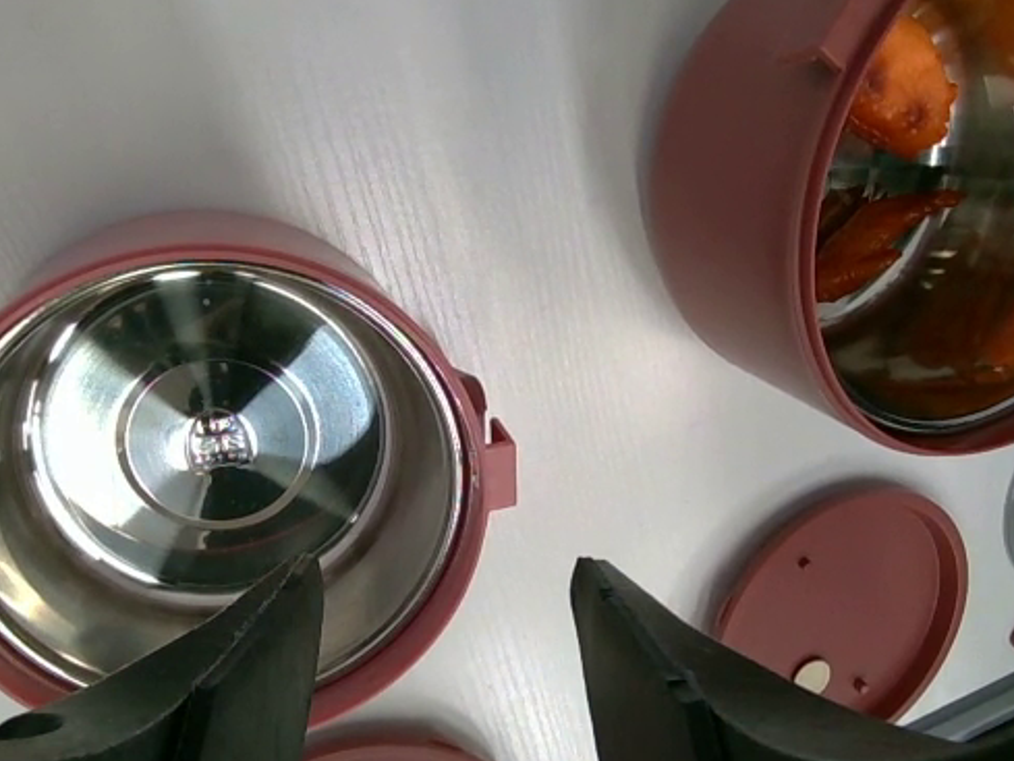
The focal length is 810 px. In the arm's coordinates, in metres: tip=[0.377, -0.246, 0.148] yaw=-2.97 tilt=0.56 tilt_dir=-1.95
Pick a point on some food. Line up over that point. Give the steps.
Food: pixel (905, 100)
Spot straight below the gripper: (334, 383)
Offset right in the image ≈ 0.185 m
Offset up in the image ≈ 0.089 m
Image right, in the arm's axes = (cos(yaw), sin(yaw)) = (cos(-2.97), sin(-2.97)) = (-0.985, -0.171)
Image up, in the arm's axes = (-sin(yaw), cos(yaw)) = (0.171, -0.985)
Move = offset right · image right + offset up · image up = 0.185 · (-0.985, -0.171) + 0.089 · (0.171, -0.985) = (-0.167, -0.119) m
Goal = tip + move = (0.377, -0.246) + (-0.167, -0.119) = (0.210, -0.365) m
Distance to move = √((-0.167)² + (-0.119)²) = 0.205 m
Lined up before the move (within 0.02 m)? 0.205 ≥ 0.02, so no
